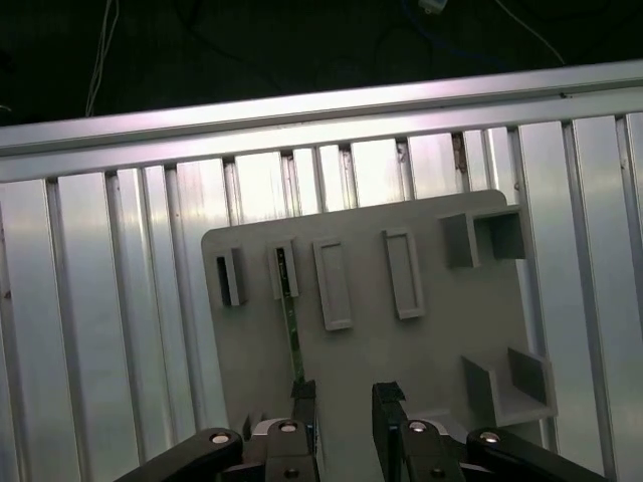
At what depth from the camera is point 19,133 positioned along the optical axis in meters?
0.263

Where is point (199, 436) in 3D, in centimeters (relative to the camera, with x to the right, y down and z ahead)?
(-3.2, 5.0, 10.4)

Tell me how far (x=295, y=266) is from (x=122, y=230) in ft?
0.401

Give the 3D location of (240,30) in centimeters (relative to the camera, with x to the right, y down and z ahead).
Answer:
(-22.4, -59.8, 109.4)

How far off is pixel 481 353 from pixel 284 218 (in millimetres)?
160

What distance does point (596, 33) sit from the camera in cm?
114.0

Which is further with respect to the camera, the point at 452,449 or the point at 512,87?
the point at 512,87

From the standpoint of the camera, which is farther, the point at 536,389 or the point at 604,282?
the point at 604,282

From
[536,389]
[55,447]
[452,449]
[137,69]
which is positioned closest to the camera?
[452,449]

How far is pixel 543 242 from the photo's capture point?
277 mm

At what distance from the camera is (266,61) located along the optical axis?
109.5 cm

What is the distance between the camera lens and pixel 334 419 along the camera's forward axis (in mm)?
262

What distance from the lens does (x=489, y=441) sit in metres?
0.102

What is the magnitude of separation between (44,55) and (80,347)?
118.1cm

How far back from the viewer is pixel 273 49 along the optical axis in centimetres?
109.6

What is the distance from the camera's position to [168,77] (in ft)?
3.577

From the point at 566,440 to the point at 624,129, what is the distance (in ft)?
0.740
